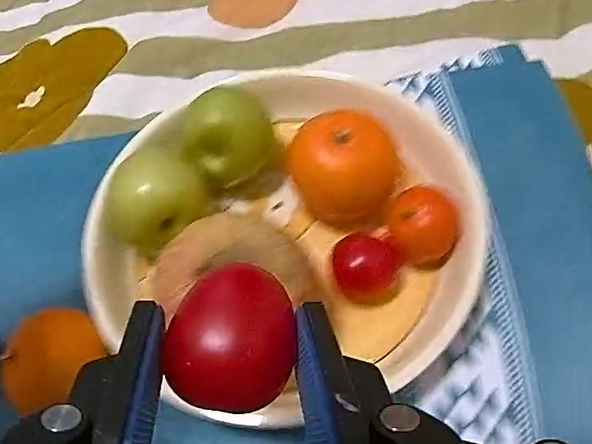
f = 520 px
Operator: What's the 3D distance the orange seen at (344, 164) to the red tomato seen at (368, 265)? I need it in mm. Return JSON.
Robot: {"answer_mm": 49}
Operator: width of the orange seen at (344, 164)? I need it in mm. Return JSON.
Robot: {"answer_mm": 52}
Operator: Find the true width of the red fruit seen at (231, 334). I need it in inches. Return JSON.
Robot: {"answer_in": 1.1}
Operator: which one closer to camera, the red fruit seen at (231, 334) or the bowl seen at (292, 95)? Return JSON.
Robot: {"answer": "red fruit"}
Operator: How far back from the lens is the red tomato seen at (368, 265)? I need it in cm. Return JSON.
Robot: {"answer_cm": 22.9}
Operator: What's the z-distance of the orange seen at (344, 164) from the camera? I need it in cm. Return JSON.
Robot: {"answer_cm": 24.3}
